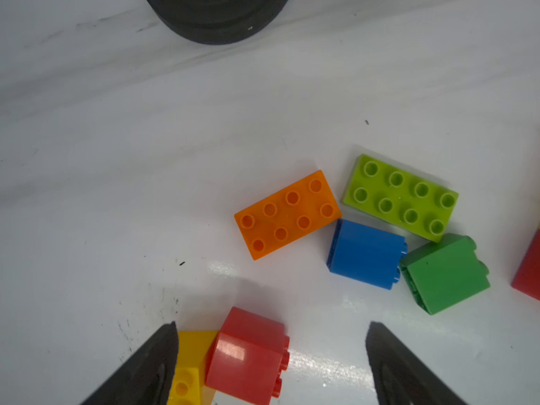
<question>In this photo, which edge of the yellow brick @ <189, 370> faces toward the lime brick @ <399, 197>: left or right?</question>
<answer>right</answer>
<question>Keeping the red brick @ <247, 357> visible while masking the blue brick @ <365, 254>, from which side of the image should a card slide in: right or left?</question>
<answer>right</answer>
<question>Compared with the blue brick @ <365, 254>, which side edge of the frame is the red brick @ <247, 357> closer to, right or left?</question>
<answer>left</answer>
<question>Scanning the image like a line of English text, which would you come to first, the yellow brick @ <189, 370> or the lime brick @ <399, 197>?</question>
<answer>the yellow brick</answer>
